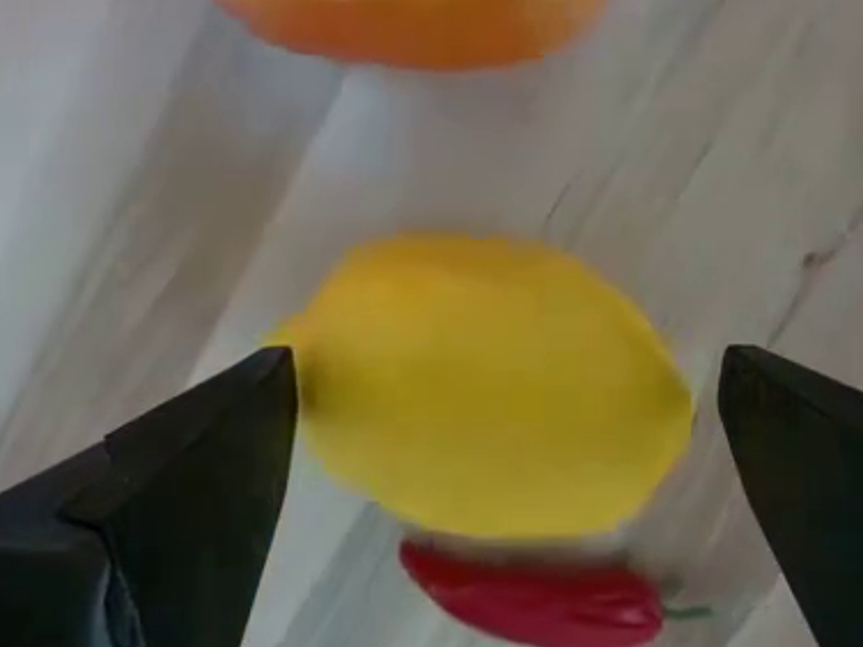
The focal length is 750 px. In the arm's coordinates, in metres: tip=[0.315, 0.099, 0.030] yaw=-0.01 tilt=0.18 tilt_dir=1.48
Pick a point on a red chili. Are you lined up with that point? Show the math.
Red chili: pixel (538, 599)
Spot straight below the gripper: (509, 385)
Offset right in the image ≈ 0.011 m
Offset up in the image ≈ -0.060 m
Image right, in the arm's axes = (cos(yaw), sin(yaw)) = (cos(-0.01), sin(-0.01)) = (1.000, -0.010)
Image up, in the arm's axes = (-sin(yaw), cos(yaw)) = (0.010, 1.000)
Move = offset right · image right + offset up · image up = 0.011 · (1.000, -0.010) + (-0.060) · (0.010, 1.000) = (0.010, -0.060) m
Target = tip + move = (0.315, 0.099) + (0.010, -0.060) = (0.325, 0.039) m
Length of the move = √(0.010² + (-0.060)²) = 0.061 m
Lined up (within 0.02 m)? 0.061 ≥ 0.02, so no
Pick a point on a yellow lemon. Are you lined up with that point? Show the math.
Yellow lemon: pixel (492, 382)
Spot straight below the gripper: (509, 385)
Offset right in the image ≈ -0.002 m
Offset up in the image ≈ 0.001 m
Image right, in the arm's axes = (cos(yaw), sin(yaw)) = (cos(-0.01), sin(-0.01)) = (1.000, -0.010)
Image up, in the arm's axes = (-sin(yaw), cos(yaw)) = (0.010, 1.000)
Move = offset right · image right + offset up · image up = -0.002 · (1.000, -0.010) + 0.001 · (0.010, 1.000) = (-0.002, 0.001) m
Target = tip + move = (0.315, 0.099) + (-0.002, 0.001) = (0.313, 0.100) m
Length of the move = √((-0.002)² + 0.001²) = 0.002 m
Lined up (within 0.02 m)? 0.002 < 0.02, so yes
